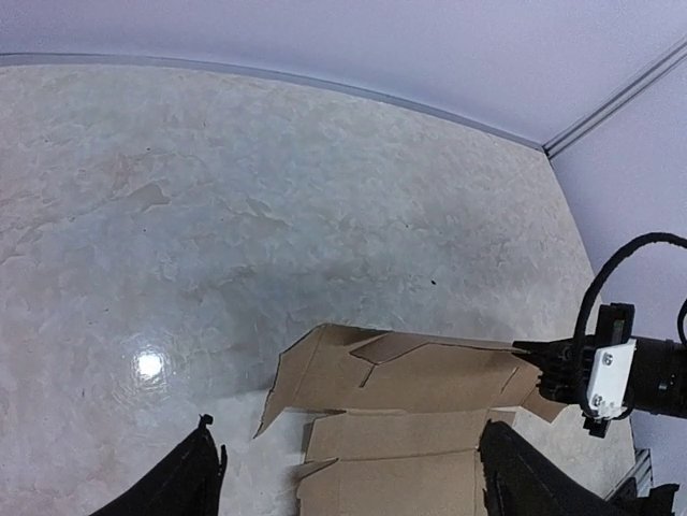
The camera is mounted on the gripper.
(1) I need to know which of the sheet at pixel <429, 425> and the surface at <632, 134> is farther from the camera.
Solution: The surface at <632, 134>
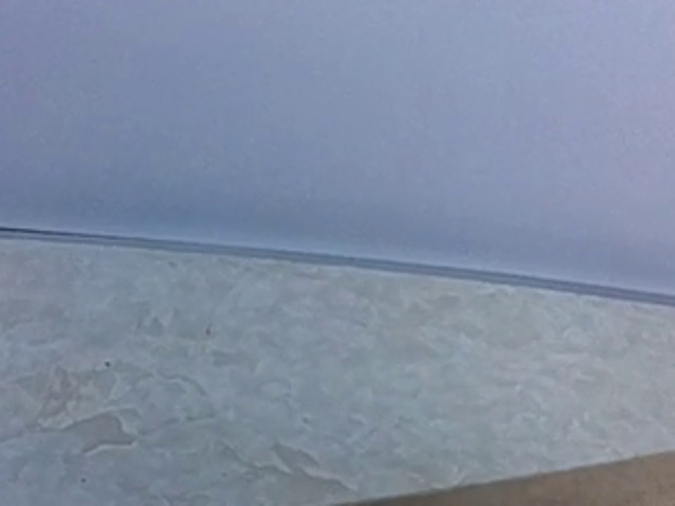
(2) I need to know which of the surface at <176, 391> and the surface at <280, 194> is farther from the camera.
Solution: The surface at <280, 194>
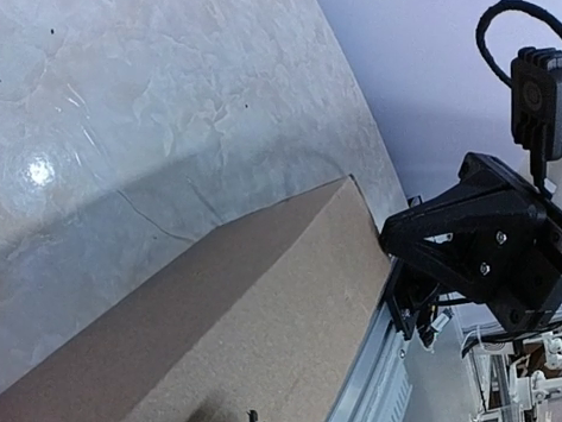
(3) I need to know which of the paper box at pixel <216, 329> and the surface at <223, 168> is farther from the camera.
Solution: The surface at <223, 168>
